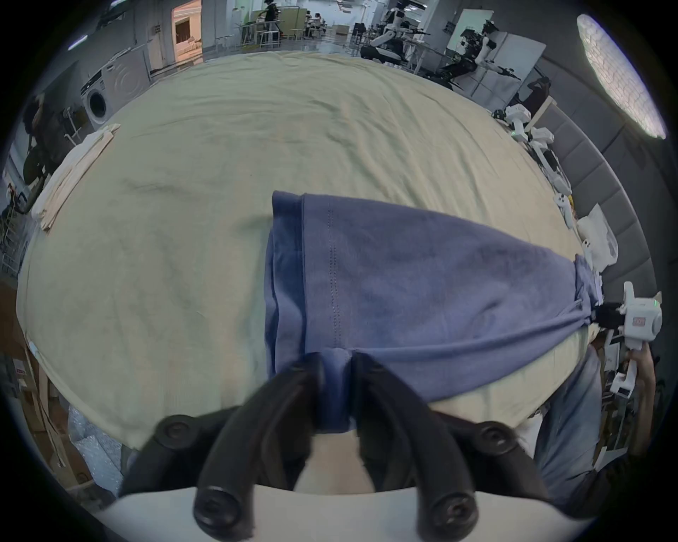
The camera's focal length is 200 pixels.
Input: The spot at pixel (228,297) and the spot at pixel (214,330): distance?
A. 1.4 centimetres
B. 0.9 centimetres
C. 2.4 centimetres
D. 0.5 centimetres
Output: C
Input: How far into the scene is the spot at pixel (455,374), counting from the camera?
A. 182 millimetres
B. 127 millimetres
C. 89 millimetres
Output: B
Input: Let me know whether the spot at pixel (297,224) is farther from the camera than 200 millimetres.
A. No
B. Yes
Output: A
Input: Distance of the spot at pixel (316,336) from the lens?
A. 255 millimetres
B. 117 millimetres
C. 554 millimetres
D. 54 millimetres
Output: B
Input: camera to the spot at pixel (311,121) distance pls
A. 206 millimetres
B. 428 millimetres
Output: A
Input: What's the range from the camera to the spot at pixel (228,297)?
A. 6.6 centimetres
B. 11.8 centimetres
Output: B
